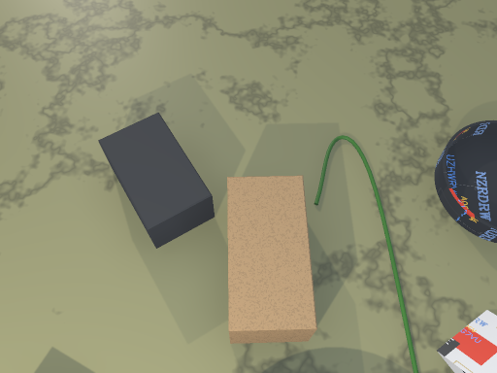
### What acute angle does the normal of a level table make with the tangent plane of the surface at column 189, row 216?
About 0°

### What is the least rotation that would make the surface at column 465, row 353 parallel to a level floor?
About 38°

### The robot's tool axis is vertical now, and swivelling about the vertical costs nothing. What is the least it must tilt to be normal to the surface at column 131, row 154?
About 0°

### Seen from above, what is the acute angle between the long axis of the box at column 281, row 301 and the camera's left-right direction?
About 88°

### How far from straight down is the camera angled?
About 27°

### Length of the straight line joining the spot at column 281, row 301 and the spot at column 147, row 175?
About 13 cm

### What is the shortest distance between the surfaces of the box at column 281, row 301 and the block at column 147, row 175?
About 1 cm

